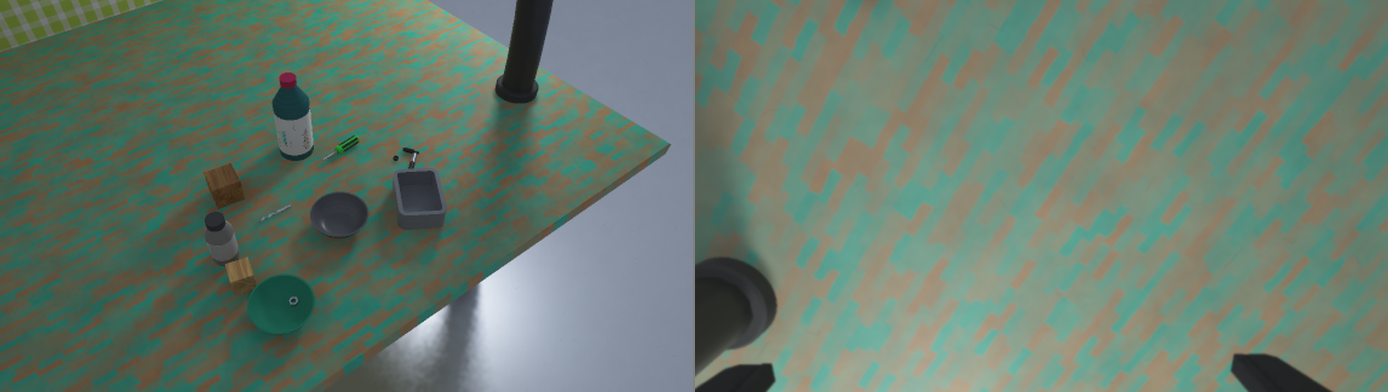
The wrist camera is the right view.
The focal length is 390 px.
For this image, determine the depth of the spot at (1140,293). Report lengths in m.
around 0.391 m
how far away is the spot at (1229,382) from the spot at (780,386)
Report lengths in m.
around 0.481 m
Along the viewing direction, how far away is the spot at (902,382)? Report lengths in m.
around 0.388 m
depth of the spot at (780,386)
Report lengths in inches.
around 14.8 in
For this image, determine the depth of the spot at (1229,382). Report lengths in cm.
around 42.3 cm
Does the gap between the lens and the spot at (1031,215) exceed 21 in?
no
